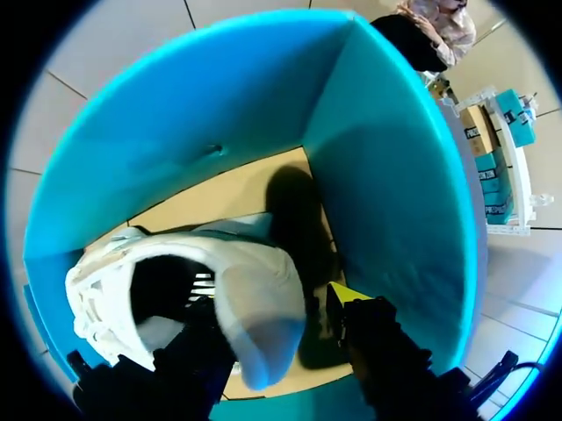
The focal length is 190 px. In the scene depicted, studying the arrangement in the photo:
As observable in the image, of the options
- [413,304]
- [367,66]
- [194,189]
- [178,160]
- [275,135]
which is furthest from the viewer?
[194,189]

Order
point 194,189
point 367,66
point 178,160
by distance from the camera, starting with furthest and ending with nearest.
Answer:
point 194,189, point 178,160, point 367,66

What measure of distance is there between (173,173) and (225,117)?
0.066 m

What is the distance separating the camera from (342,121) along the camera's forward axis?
0.079 meters

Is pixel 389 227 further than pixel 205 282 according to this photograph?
No

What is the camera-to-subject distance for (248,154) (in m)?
0.141

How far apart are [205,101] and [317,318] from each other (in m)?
0.198

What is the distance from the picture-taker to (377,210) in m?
0.081

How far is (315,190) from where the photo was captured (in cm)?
16.8

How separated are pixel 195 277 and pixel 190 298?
1.9 cm

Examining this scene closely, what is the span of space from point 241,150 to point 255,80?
72mm

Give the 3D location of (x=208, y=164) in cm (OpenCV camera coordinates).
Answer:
(-6.4, -3.9, 12.7)

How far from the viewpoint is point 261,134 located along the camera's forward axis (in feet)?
0.376

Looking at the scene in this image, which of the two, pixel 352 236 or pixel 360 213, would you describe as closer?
pixel 360 213

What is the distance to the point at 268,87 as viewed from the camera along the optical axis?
0.221ft

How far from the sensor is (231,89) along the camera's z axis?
60mm

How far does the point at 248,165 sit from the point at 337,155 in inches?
3.58

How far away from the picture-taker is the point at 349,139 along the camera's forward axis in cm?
8.1

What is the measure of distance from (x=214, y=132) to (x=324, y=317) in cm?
18.8

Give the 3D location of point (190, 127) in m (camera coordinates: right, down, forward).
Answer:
(-0.051, -0.043, 0.073)

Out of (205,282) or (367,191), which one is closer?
(367,191)

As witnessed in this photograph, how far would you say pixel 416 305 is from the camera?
0.064m

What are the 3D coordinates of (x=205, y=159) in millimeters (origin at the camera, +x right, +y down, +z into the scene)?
(-62, -40, 116)
